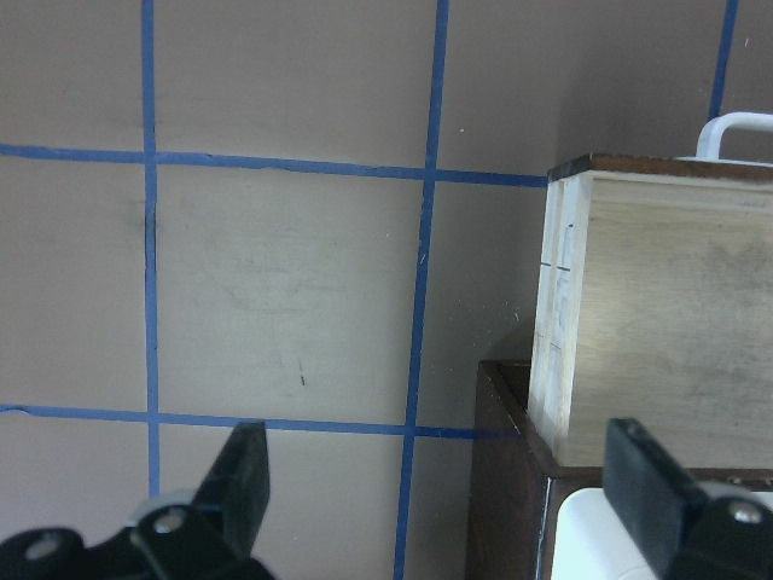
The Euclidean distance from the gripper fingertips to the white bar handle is thirty centimetres.
